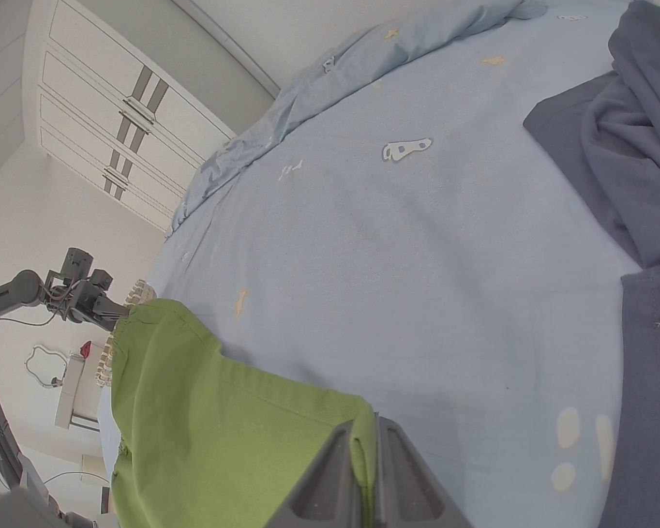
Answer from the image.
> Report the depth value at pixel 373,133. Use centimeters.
29.0 cm
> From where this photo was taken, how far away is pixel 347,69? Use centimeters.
46.4 cm
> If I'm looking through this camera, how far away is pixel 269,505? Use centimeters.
10.2 cm
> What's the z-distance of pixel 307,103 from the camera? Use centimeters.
53.0 cm
